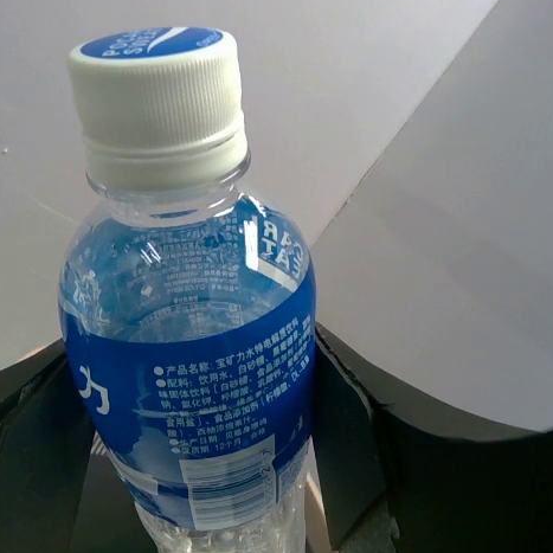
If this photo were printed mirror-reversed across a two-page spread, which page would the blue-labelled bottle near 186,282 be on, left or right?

right

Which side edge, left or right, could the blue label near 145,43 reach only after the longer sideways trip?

right

